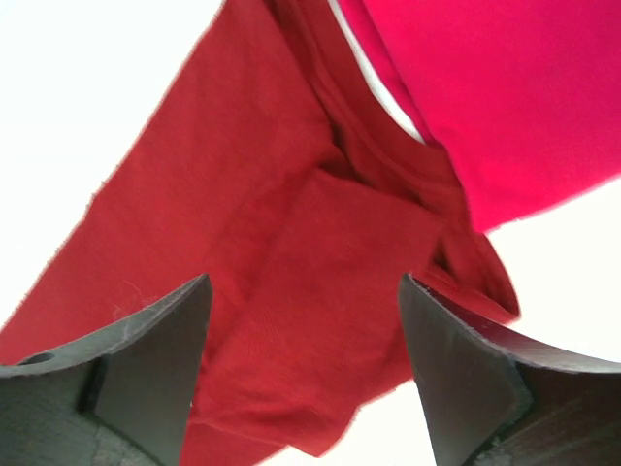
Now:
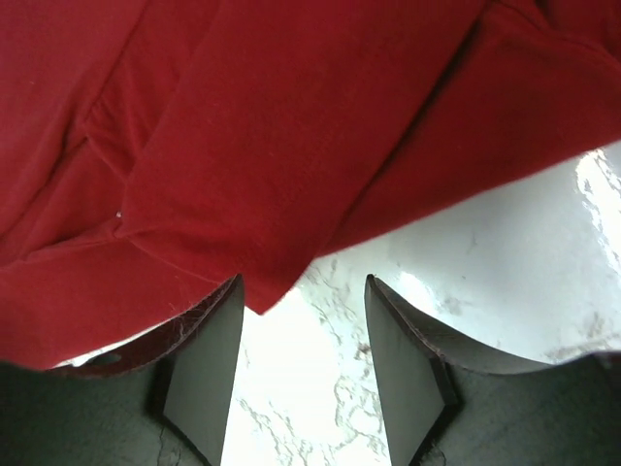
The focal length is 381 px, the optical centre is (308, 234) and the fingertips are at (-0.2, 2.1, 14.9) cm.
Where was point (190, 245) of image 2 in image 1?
[259, 419]
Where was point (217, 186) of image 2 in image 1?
[279, 378]
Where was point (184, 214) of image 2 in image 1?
[253, 398]
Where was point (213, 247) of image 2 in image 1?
[279, 418]
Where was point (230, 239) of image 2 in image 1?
[291, 410]
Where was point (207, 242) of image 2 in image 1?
[273, 415]
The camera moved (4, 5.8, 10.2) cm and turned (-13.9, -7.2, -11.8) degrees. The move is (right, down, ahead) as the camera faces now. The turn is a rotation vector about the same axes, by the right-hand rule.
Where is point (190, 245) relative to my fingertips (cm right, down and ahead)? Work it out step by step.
Match in image 1: (259, 419)
Lens distortion: small
Without the rotation = (259, 419) rotated by (13.9, 7.2, 11.8) degrees = (285, 306)
Disparity in x = 285 - 190 = 95 px
Pixels from centre = 285 - 308 = -23 px
Depth = (focal length * move right - pixels from centre * move ahead) / disparity = (381 * 4 - (-23) * 10.2) / 95 = (1524 - (-234.6)) / 95 = 1758.6 / 95 = 18.5 cm
Right of the camera = (x - centre x) * depth / focal length = (190 - 308) * 18.5 / 381 = -5.7 cm
Down from the camera = (y - centre y) * depth / focal length = (245 - 234) * 18.5 / 381 = 0.5 cm
Offset = (right, down, depth) - fingertips = (-5.7, 0.5, 18.5) - (-0.2, 2.1, 14.9) = (-5.5, -1.6, 3.6) cm
Is that point where the fingertips would close? no
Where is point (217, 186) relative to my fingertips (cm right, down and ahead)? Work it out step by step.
Match in image 1: (279, 378)
Lens distortion: small
Without the rotation = (279, 378) rotated by (13.9, 7.2, 11.8) degrees = (309, 276)
Disparity in x = 309 - 217 = 92 px
Pixels from centre = 309 - 308 = 1 px
Depth = (focal length * move right - pixels from centre * move ahead) / disparity = (381 * 4 - 1 * 10.2) / 92 = (1524 - 10.2) / 92 = 1513.8 / 92 = 16.5 cm
Right of the camera = (x - centre x) * depth / focal length = (217 - 308) * 16.5 / 381 = -3.9 cm
Down from the camera = (y - centre y) * depth / focal length = (186 - 234) * 16.5 / 381 = -2.1 cm
Offset = (right, down, depth) - fingertips = (-3.9, -2.1, 16.5) - (-0.2, 2.1, 14.9) = (-3.7, -4.2, 1.6) cm
Is that point where the fingertips would close? no
